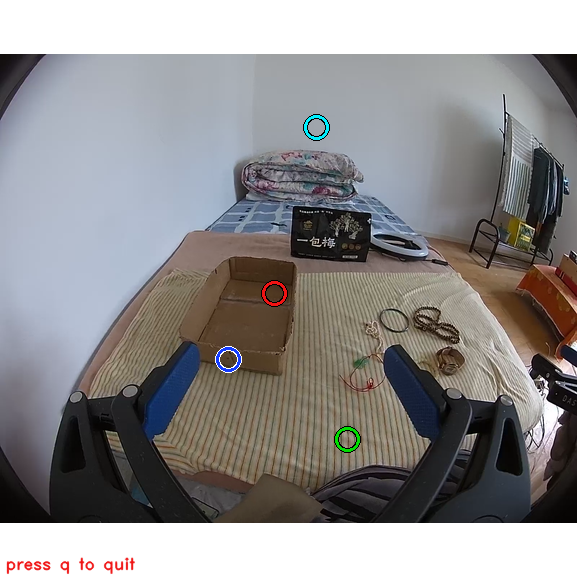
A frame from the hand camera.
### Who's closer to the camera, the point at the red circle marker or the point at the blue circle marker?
The point at the blue circle marker, it seems.

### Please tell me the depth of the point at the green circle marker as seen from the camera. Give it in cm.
23.8 centimeters from the camera.

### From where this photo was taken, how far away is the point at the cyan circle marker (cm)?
Depth: 143.5 centimeters.

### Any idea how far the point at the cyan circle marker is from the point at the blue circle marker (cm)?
It's about 176.5 centimeters.

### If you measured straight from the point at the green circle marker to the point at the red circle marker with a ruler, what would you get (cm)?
Roughly 33.6 centimeters in a straight line.

